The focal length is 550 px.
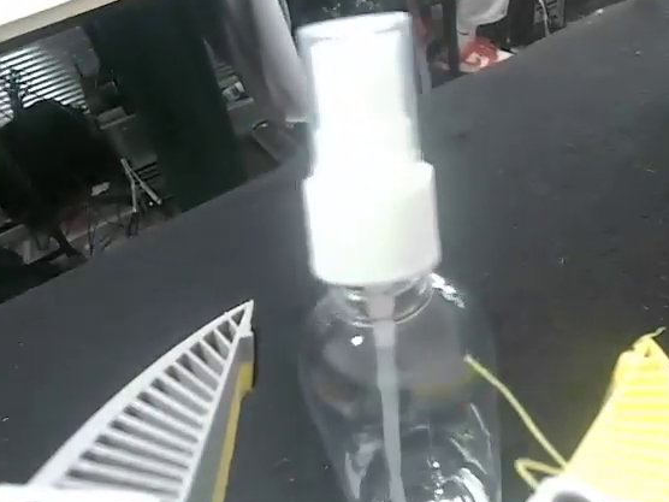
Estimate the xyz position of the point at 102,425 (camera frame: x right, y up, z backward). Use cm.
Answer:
(-3.8, -2.9, -9.0)

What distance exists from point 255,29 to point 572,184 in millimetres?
1082

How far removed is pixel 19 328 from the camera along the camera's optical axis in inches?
12.48

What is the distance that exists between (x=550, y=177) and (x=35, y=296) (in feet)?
1.043

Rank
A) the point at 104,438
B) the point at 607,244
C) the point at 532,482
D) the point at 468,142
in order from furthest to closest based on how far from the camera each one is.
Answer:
the point at 468,142, the point at 607,244, the point at 532,482, the point at 104,438

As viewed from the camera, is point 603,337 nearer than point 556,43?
Yes

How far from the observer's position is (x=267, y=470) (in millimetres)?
205

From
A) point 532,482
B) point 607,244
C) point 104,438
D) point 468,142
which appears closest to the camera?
point 104,438

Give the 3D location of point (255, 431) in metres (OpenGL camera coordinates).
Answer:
(-0.031, -0.072, -0.218)

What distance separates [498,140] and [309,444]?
0.237 metres

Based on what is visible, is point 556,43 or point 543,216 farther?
point 556,43

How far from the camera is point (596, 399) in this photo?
198mm

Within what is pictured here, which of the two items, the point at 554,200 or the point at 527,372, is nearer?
the point at 527,372

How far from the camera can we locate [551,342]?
221 millimetres

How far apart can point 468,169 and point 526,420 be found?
0.179m

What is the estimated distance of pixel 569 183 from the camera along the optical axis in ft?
0.987

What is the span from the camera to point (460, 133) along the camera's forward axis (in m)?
0.376

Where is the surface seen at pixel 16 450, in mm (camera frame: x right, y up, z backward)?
(-141, -89, -242)

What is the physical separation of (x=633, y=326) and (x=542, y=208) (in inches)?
3.51

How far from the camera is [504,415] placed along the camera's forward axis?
20.1 centimetres

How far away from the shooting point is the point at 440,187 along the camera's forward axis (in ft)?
1.077

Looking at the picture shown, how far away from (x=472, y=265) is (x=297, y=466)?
126 millimetres

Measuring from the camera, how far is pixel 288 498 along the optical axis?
0.195 metres
